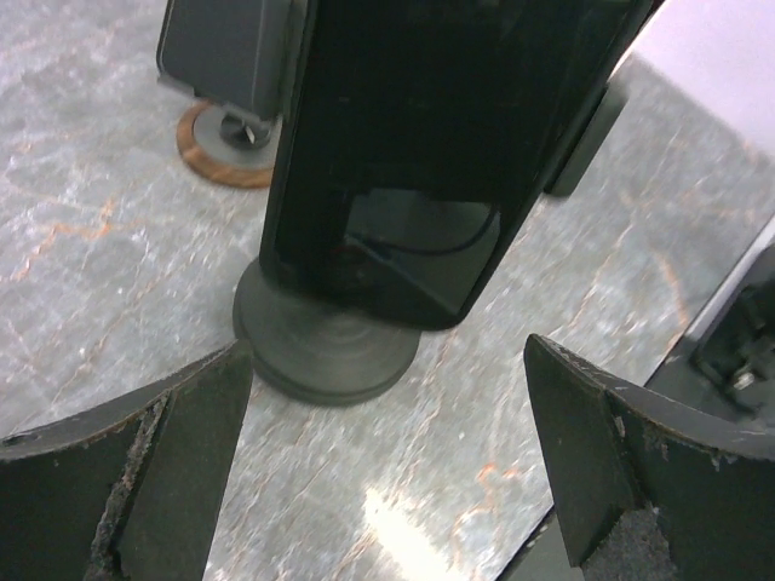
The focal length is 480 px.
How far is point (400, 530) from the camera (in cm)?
24.4
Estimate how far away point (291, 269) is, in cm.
15.4
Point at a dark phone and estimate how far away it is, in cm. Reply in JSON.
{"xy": [424, 139], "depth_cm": 13.0}
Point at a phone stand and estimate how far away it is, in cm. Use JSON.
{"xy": [327, 356], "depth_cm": 26.2}
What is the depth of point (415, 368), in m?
0.293
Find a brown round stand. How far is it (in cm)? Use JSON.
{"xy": [224, 164], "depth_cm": 32.5}
